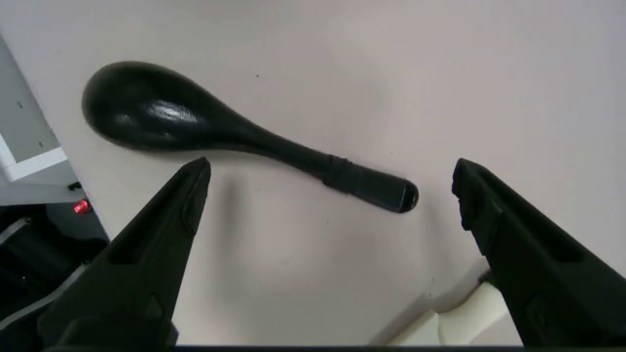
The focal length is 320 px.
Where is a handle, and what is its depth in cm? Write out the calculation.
Position in the image: (387, 191)
Opposite edges: (365, 200), (375, 170)
Apparent span = sqrt((375 - 365)**2 + (200 - 170)**2) = 32 px
Actual span ~ 1.4 cm
Depth = focal length * actual span / apparent span = 320 * 1.4 / 32 = 14.0 cm
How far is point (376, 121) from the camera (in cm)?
15.7
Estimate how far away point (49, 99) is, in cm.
12.8
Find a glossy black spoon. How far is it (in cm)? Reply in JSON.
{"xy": [151, 110], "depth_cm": 12.2}
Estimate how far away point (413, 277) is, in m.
0.16
